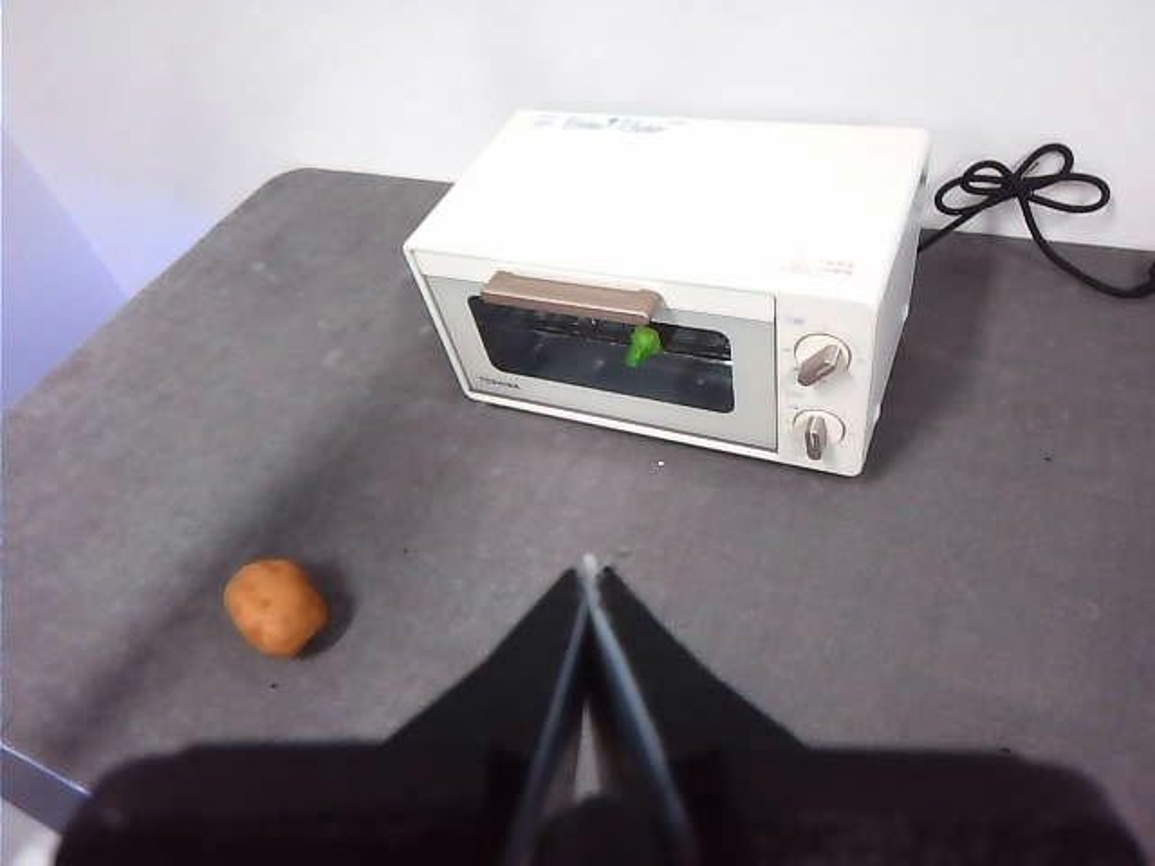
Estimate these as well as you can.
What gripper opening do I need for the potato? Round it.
8cm
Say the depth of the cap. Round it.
63cm
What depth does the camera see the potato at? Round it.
61cm
